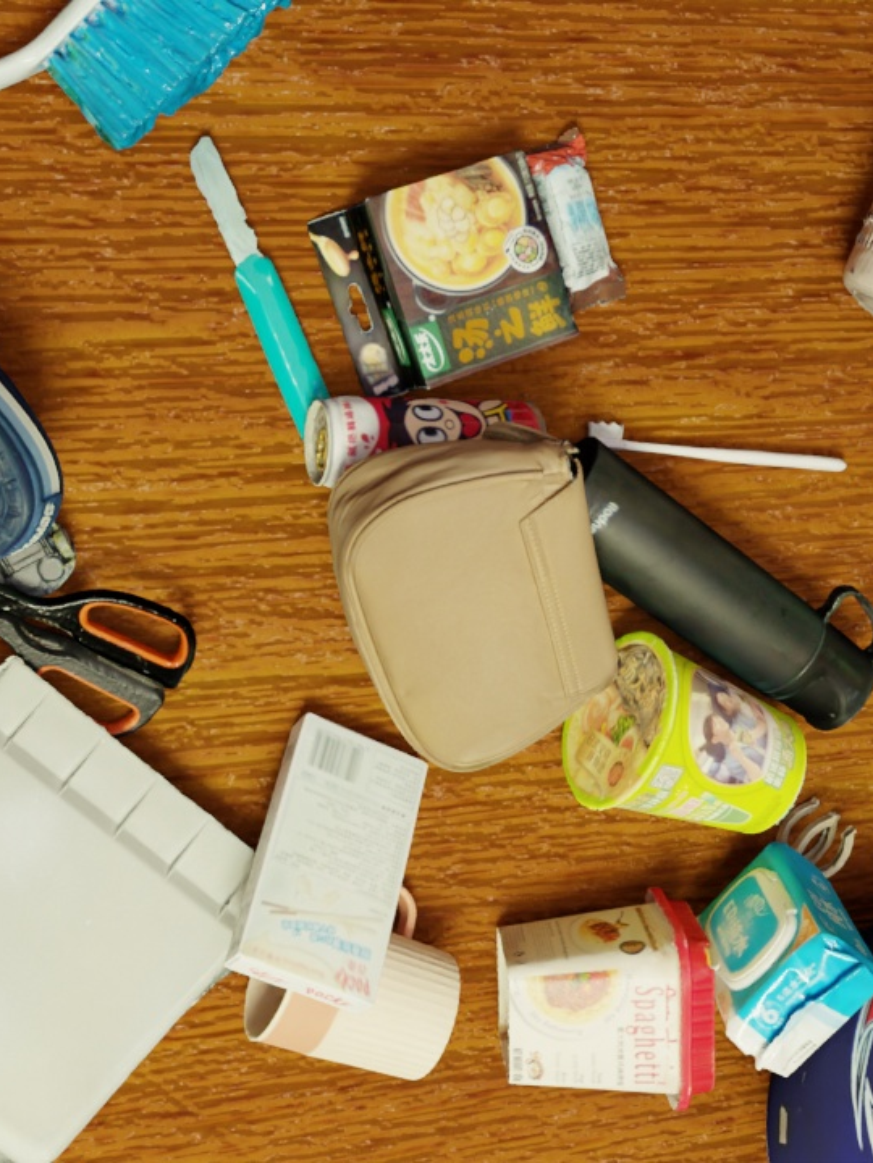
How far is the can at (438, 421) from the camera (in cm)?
86.1
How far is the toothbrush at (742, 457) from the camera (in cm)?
94.1
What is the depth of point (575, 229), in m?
0.876
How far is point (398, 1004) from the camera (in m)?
0.851
